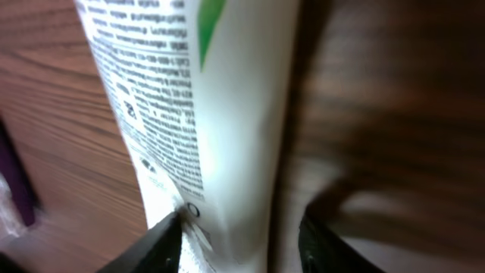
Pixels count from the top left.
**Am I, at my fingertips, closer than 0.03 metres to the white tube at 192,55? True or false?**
False

